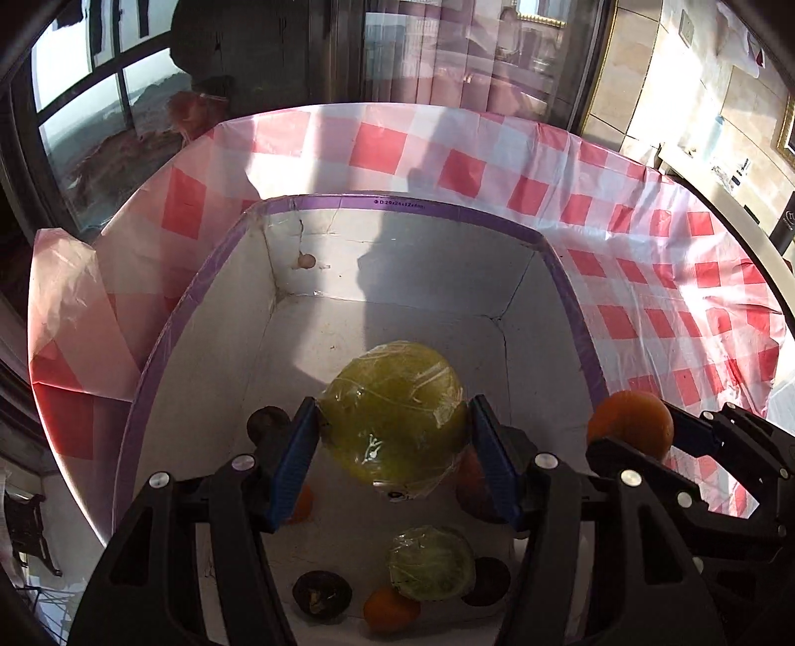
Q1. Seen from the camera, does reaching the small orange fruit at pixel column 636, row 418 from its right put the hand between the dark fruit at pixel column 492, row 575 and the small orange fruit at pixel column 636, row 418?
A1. No.

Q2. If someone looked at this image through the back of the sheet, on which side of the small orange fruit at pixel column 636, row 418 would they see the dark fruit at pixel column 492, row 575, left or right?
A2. Right.

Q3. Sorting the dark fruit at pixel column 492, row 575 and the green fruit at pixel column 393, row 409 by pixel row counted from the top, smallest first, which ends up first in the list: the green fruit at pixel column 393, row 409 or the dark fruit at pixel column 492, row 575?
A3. The green fruit.

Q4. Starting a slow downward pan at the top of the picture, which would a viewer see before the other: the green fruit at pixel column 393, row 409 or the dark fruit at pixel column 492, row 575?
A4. The green fruit.

